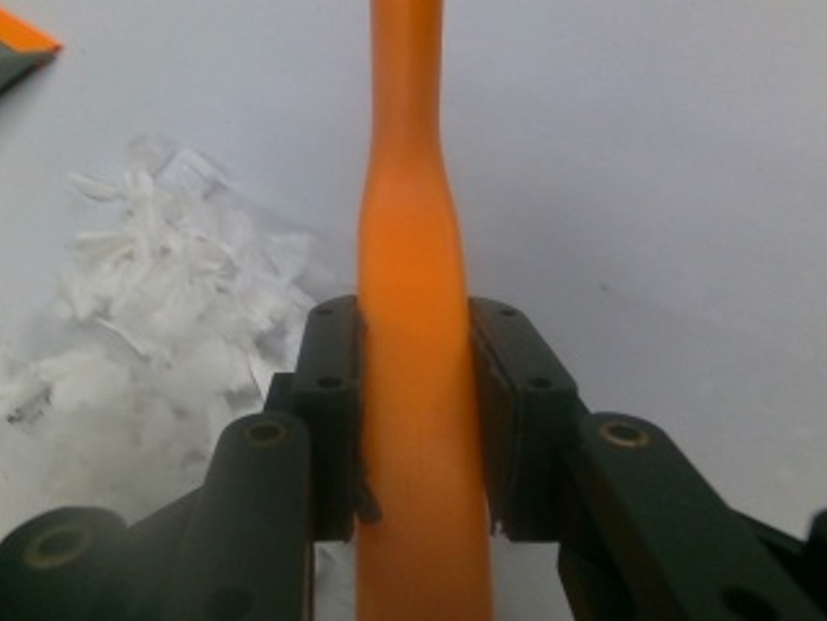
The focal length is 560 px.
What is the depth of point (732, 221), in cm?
18.0
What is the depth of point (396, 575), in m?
0.077
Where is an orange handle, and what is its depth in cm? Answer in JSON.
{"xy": [422, 557], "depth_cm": 7.7}
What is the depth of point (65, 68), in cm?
23.7
